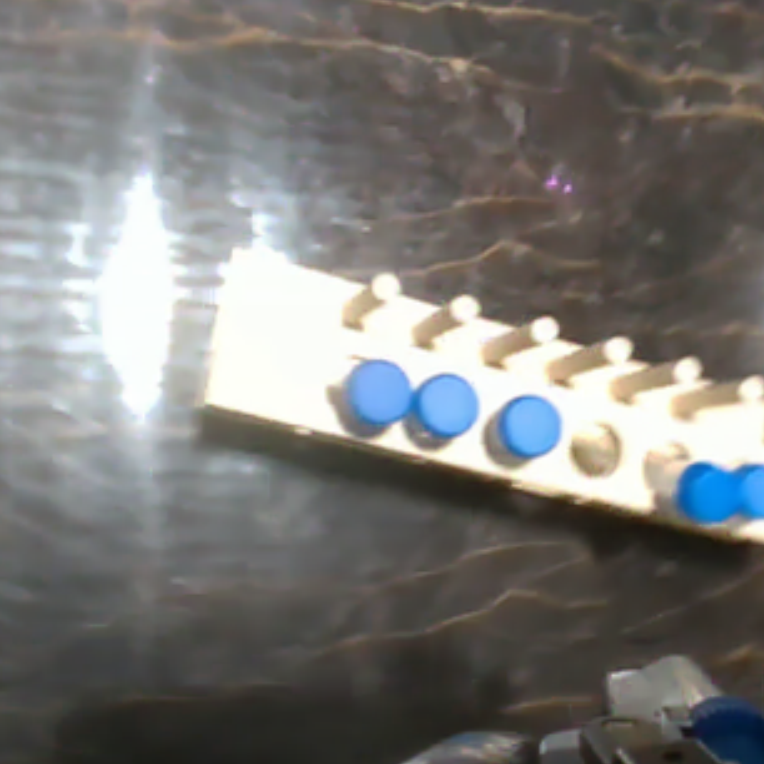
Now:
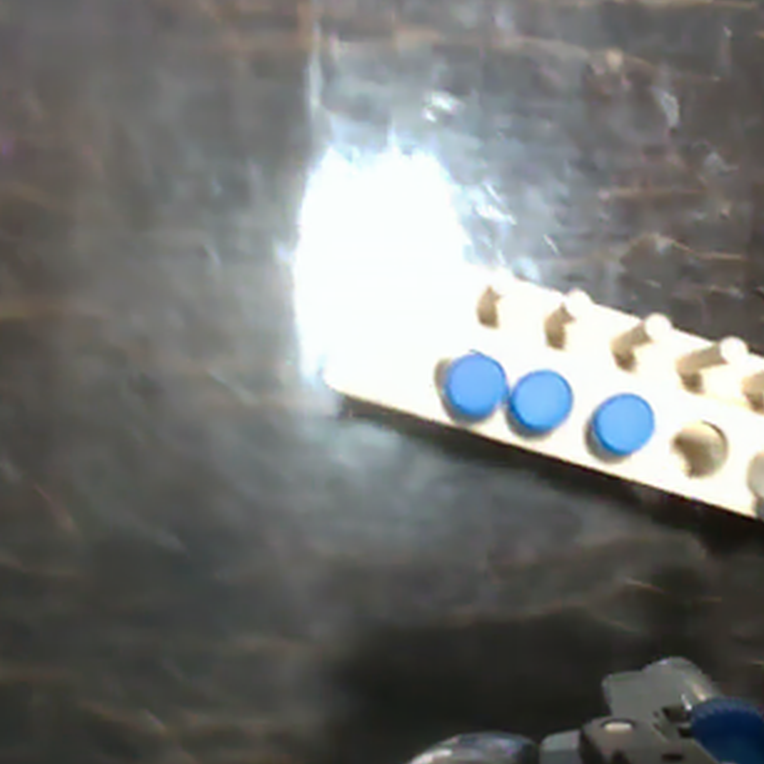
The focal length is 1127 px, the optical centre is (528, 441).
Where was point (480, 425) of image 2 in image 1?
[379, 436]
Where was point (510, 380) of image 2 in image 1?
[413, 385]
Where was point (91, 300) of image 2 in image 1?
out of view
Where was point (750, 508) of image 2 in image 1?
[650, 503]
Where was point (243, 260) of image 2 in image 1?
[78, 273]
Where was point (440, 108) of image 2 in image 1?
[283, 111]
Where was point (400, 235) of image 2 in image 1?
[256, 248]
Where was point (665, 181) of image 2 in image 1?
[516, 189]
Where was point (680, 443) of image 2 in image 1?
[573, 444]
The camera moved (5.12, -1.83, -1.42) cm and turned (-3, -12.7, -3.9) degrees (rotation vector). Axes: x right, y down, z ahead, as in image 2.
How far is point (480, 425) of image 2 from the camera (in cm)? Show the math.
Match in image 1: (379, 436)
Lens distortion: small
Without the rotation = (379, 436) rotated by (3, 12.7, 3.9) degrees = (632, 375)
Disparity in x = 632 - 480 = 152 px
Pixels from centre = 632 - 528 = 104 px
Depth = (focal length × move right - pixels from centre × move ahead) / disparity = (1127 × 5.12 - 104 × (-1.42)) / 152 = (5770.24 - (-147.68)) / 152 = 5917.92 / 152 = 38.9 cm
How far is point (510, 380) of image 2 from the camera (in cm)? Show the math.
Match in image 1: (413, 385)
Lens distortion: small
Without the rotation = (413, 385) rotated by (3, 12.7, 3.9) degrees = (670, 326)
Disparity in x = 670 - 510 = 160 px
Pixels from centre = 670 - 528 = 142 px
Depth = (focal length × move right - pixels from centre × move ahead) / disparity = (1127 × 5.12 - 142 × (-1.42)) / 160 = (5770.24 - (-201.64)) / 160 = 5971.88 / 160 = 37.3 cm
